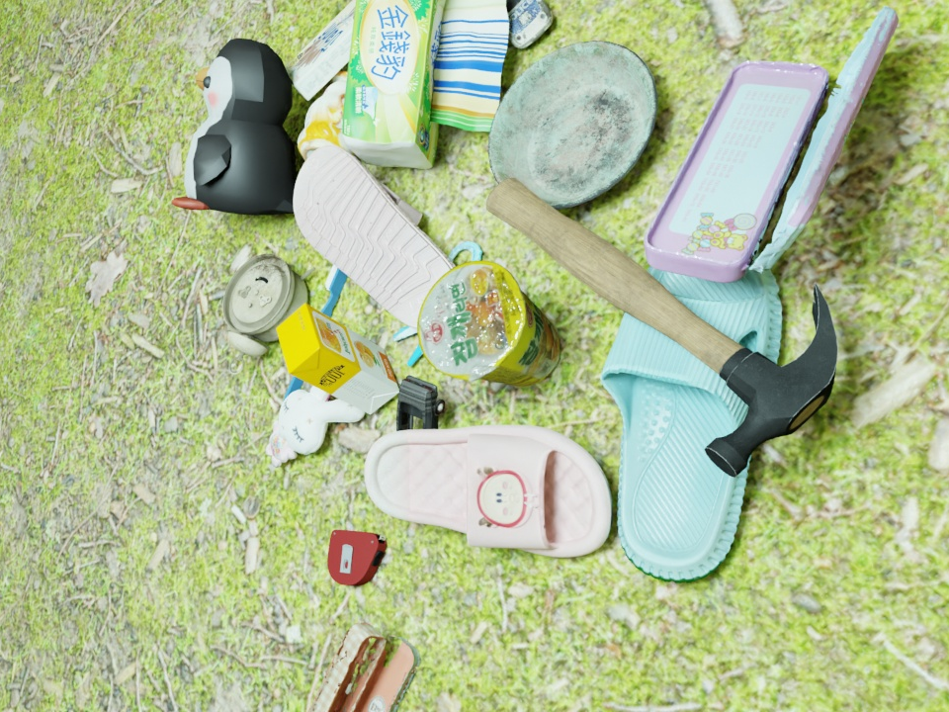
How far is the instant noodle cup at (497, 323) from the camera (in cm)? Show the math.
Opposite edges: (416, 332), (558, 332)
True size: about 12.0 cm
Size in pixels = 558 - 416 = 142 px
Focal length: about 910 px
Distance from the camera = focal length * true size / size in pixels = 910 * 12.0 / 142 = 76.9 cm
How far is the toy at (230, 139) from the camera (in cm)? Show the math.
Opposite edges: (238, 38), (238, 214)
True size: about 19.2 cm
Size in pixels = 214 - 38 = 176 px
Distance from the camera = focal length * true size / size in pixels = 910 * 19.2 / 176 = 99.3 cm
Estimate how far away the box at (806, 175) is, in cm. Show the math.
Opposite edges: (888, 7), (756, 271)
True size: about 21.1 cm
Size in pixels = sqrt((888 - 756)^2 + (271 - 7)^2) = 295 px
Distance from the camera = focal length * true size / size in pixels = 910 * 21.1 / 295 = 65.1 cm
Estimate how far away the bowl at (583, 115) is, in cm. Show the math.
Opposite edges: (492, 123), (655, 123)
True size: about 14.5 cm
Size in pixels = 655 - 492 = 163 px
Distance from the camera = focal length * true size / size in pixels = 910 * 14.5 / 163 = 81.0 cm
